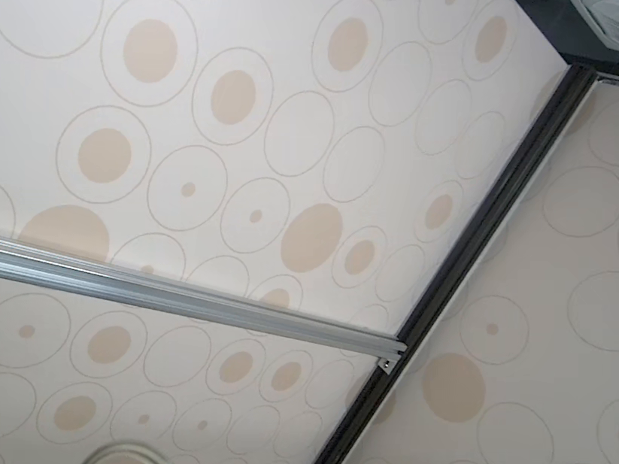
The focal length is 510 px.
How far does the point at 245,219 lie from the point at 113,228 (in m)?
0.179

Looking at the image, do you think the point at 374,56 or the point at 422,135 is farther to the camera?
the point at 422,135

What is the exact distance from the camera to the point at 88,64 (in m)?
0.453

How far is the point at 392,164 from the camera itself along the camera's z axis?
77.9 cm

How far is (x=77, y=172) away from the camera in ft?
1.617

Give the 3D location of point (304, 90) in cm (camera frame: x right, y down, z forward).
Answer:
(-1.1, -16.0, 62.6)

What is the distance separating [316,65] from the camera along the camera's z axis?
0.619m

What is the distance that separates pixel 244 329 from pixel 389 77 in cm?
36.7

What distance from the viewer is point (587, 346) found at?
83.1 cm

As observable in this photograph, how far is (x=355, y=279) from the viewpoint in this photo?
2.790ft

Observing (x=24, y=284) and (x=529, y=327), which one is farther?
(x=529, y=327)

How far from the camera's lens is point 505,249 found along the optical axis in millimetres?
939

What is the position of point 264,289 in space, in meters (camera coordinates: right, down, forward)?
(-0.071, 0.078, 0.739)

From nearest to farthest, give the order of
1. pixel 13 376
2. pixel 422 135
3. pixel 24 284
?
pixel 24 284
pixel 13 376
pixel 422 135

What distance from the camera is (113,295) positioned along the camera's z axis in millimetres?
545

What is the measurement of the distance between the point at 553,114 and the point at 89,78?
74.7 centimetres

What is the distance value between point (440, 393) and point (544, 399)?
157 millimetres

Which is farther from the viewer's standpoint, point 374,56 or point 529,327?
point 529,327

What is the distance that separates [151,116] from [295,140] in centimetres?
19.8

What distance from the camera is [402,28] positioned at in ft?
2.210

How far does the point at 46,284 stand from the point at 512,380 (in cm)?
71.3

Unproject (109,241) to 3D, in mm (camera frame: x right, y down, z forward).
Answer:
(-233, 11, 553)

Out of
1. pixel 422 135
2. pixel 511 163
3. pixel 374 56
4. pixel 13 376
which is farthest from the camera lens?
pixel 511 163
